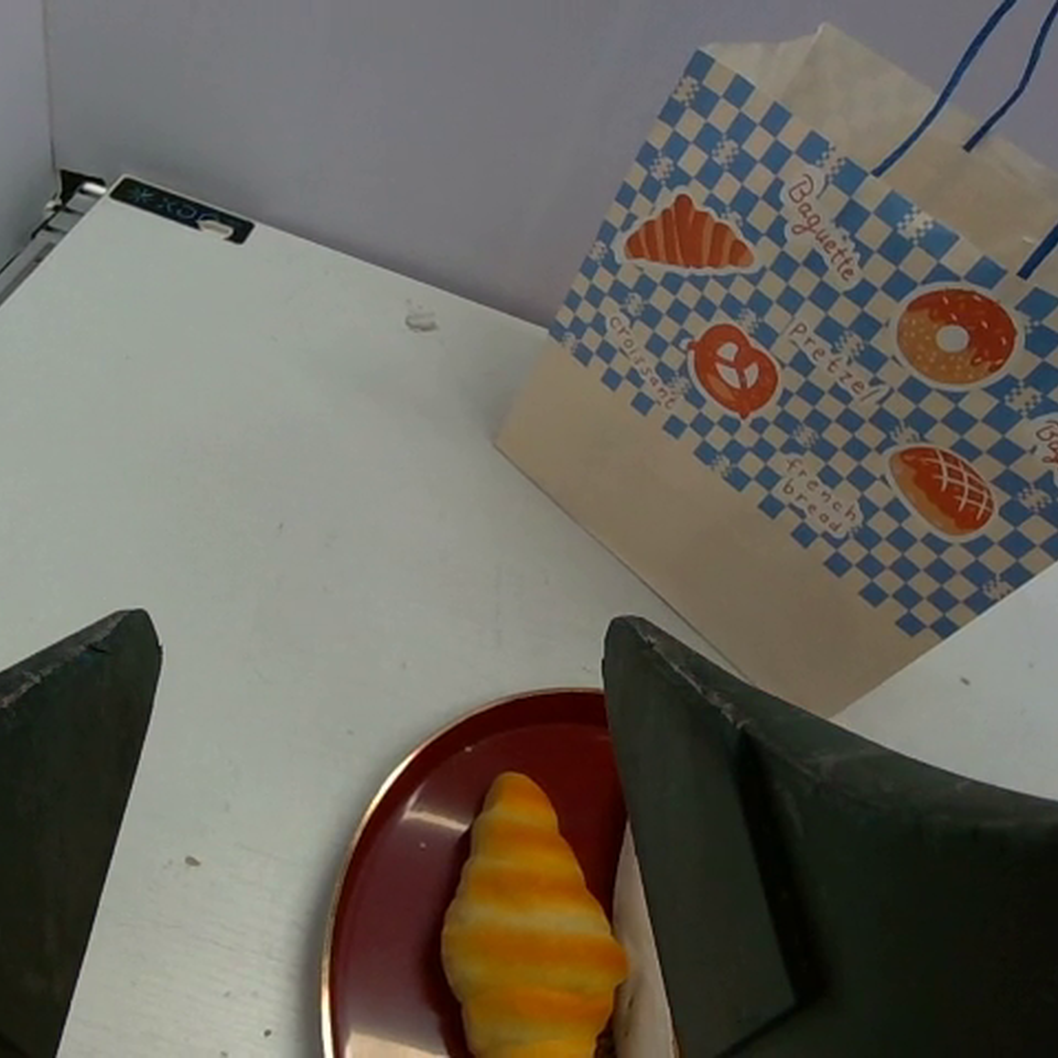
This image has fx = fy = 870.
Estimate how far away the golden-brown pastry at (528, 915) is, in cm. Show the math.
True size: about 7.0 cm
Edge pixels: (446, 915), (605, 915)
Apparent size = 605 - 446 = 159 px
Distance from the camera = focal length * true size / apparent size = 870 * 7.0 / 159 = 38.3 cm
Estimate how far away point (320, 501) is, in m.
0.543
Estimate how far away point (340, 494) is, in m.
0.551
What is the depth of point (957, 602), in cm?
43.3
